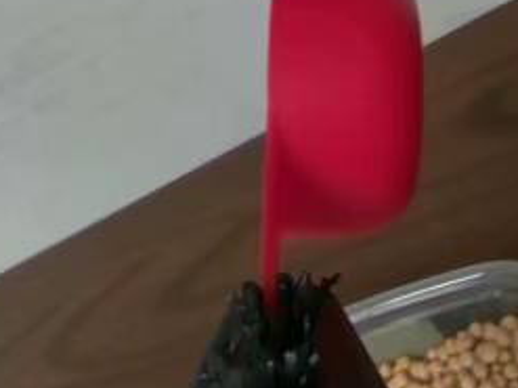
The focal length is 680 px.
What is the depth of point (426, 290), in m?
0.261
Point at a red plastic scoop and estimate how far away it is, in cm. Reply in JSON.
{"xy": [344, 38], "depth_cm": 9.7}
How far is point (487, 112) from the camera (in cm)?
40.0
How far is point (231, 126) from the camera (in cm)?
50.4
